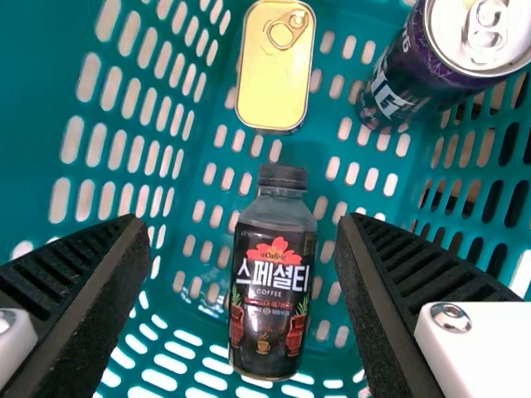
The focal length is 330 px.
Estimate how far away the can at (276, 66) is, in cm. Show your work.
Actual size: about 5.5 cm
Edge pixels: (240, 62), (310, 70)
Size in the image = sqrt((310 - 240)^2 + (70 - 62)^2) = 70 px
Distance = focal length * actual size / size in the image = 330 * 5.5 / 70 = 25.9 cm
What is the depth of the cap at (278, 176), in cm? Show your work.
Actual size: about 3.8 cm
Edge pixels: (258, 174), (306, 179)
Size in the image = sqrt((306 - 258)^2 + (179 - 174)^2) = 48 px
Distance = focal length * actual size / size in the image = 330 * 3.8 / 48 = 26.1 cm
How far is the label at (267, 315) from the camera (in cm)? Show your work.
Actual size: about 10.9 cm
Edge pixels: (261, 376), (276, 231)
Size in the image = sqrt((276 - 261)^2 + (376 - 231)^2) = 146 px
Distance = focal length * actual size / size in the image = 330 * 10.9 / 146 = 24.6 cm
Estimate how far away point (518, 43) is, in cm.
14.1
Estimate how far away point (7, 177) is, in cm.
14.1
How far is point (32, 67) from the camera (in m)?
0.137
